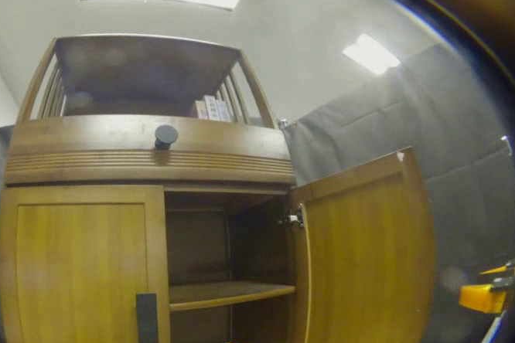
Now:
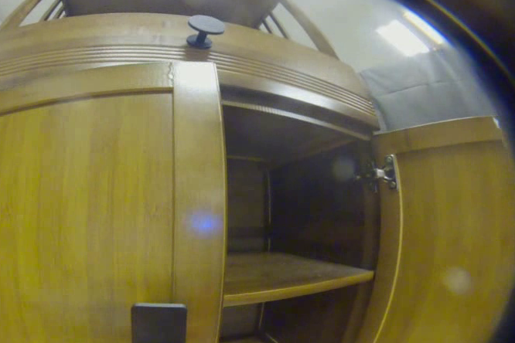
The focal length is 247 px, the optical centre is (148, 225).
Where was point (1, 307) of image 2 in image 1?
[81, 285]
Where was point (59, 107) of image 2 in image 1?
[101, 208]
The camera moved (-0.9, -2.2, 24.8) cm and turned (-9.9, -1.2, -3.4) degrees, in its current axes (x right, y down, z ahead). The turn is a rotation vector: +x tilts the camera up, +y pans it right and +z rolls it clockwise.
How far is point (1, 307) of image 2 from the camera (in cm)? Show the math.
Match in image 1: (81, 285)
Lens distortion: too large to triangulate
Estimated depth ≈ 12.5 cm
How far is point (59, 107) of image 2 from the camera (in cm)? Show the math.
Match in image 1: (101, 208)
Lens distortion: too large to triangulate
Estimated depth ≈ 12.0 cm
